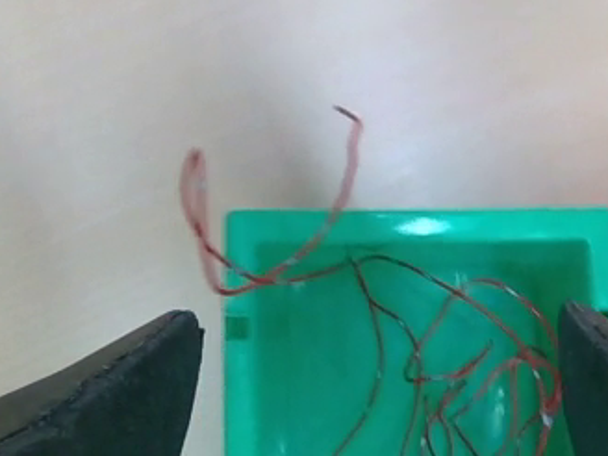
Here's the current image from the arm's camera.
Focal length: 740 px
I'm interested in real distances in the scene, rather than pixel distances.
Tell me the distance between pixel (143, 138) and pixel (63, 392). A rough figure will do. 22cm.
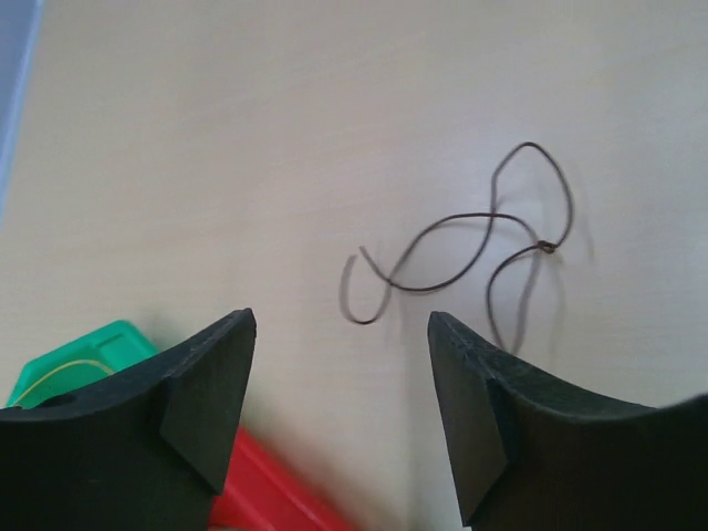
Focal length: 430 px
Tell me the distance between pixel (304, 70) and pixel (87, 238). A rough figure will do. 27cm.
